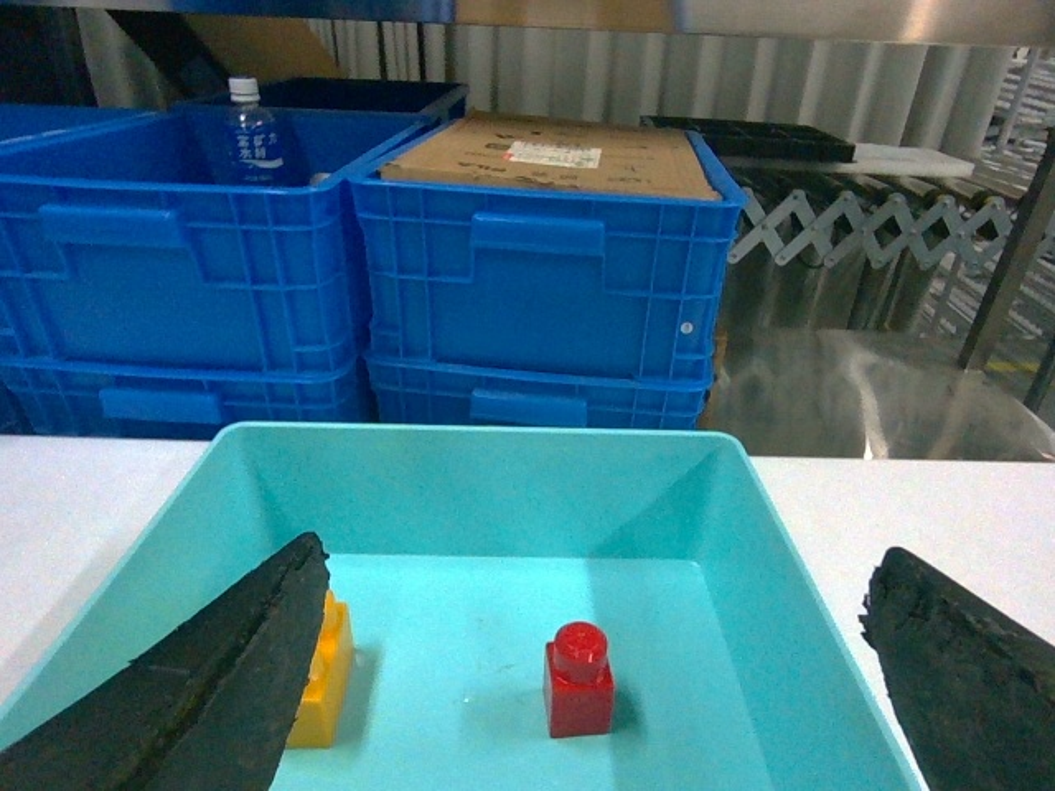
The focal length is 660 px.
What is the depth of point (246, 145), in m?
0.759
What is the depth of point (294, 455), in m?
0.404
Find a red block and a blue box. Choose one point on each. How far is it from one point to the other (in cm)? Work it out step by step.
Red block: pixel (581, 684), depth ≈ 31.5 cm
Blue box: pixel (548, 280), depth ≈ 54.1 cm
Gap across the image ≈ 23.7 cm
Depth gap = 54.1 - 31.5 = 22.6 cm
Distance = √(gap across the image² + depth gap²) = √(23.7² + 22.6²) = 32.7 cm
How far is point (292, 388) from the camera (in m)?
0.560
